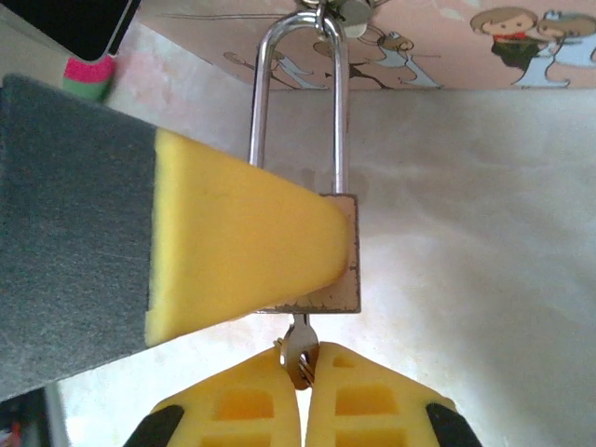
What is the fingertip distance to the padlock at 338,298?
~28 mm
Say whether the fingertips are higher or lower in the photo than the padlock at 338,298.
lower
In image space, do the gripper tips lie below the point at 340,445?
no
